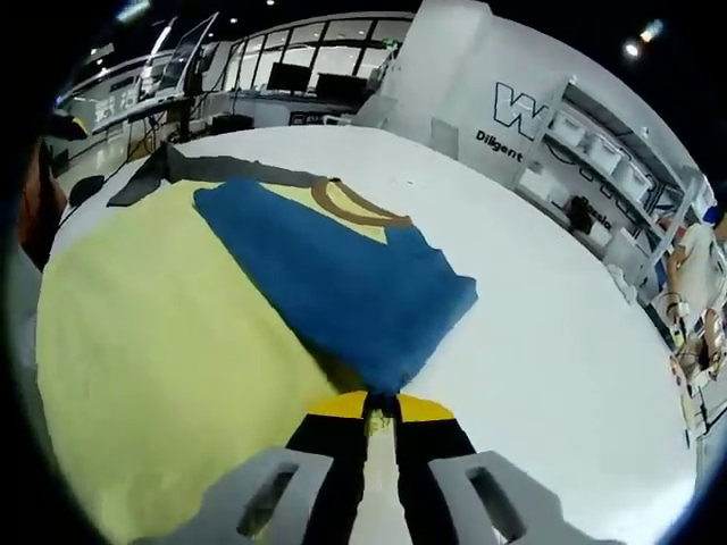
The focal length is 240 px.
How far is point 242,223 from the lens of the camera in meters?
0.195

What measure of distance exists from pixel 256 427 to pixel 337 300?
100 mm

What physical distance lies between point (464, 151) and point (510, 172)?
532mm

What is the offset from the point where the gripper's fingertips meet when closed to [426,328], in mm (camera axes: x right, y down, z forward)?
(23, -25, 33)

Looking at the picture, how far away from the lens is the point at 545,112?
4.719ft

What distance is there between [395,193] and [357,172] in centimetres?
8.8

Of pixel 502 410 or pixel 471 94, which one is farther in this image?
pixel 471 94

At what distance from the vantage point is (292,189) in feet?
0.896

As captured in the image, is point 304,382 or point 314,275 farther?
point 314,275

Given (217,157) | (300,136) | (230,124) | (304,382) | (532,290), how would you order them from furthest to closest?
(230,124) → (300,136) → (217,157) → (532,290) → (304,382)

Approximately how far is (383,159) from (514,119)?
2.246 m

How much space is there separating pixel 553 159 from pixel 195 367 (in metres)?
2.710

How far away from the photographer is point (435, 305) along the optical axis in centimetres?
18.1

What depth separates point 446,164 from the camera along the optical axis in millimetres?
706

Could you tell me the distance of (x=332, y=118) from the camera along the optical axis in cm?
182.7

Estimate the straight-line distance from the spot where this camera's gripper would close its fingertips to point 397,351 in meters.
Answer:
0.021

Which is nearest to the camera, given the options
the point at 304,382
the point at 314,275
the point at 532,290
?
the point at 304,382

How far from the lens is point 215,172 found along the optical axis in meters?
0.263

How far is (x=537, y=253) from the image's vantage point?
377mm

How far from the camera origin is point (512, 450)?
0.377ft

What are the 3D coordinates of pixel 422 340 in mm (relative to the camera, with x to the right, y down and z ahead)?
(30, 36, 152)

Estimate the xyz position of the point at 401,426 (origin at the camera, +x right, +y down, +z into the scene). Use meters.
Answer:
(0.009, 0.052, 0.077)

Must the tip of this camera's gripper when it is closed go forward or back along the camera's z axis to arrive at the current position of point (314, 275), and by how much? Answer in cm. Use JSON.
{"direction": "forward", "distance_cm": 4.8}

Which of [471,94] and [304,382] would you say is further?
[471,94]

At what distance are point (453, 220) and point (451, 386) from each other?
0.868 ft

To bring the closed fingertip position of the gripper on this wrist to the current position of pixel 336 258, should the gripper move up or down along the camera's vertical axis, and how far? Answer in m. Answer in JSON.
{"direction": "up", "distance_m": 0.077}

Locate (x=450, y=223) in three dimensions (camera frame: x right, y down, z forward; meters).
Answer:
(0.107, -0.089, 0.329)
